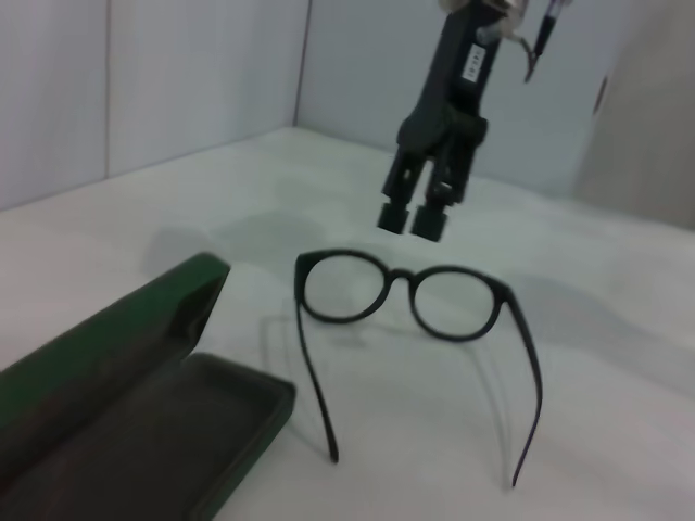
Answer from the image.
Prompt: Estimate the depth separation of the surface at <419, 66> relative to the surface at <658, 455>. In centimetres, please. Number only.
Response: 48.0

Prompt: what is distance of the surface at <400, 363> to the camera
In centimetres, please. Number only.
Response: 42.3

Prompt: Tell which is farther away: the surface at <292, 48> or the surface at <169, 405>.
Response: surface at <292, 48>

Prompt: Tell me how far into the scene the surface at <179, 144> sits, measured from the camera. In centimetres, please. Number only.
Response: 70.5

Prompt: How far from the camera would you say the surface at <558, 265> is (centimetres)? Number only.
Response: 62.7

